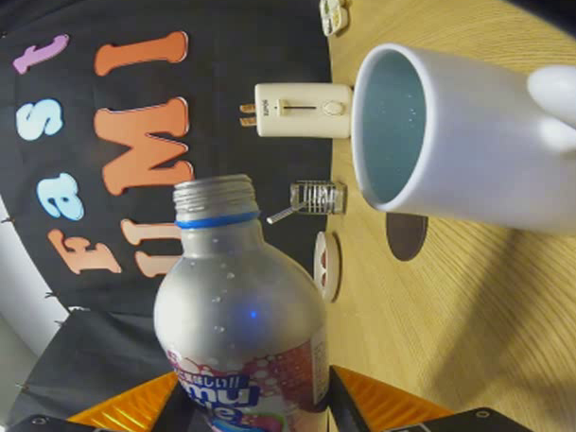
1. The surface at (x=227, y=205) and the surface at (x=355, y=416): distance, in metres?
0.096 metres
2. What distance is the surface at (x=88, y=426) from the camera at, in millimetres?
57 millimetres
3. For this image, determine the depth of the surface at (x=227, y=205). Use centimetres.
9.9 centimetres
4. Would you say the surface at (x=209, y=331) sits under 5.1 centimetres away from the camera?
nope
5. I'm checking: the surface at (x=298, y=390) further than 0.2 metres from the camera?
nope
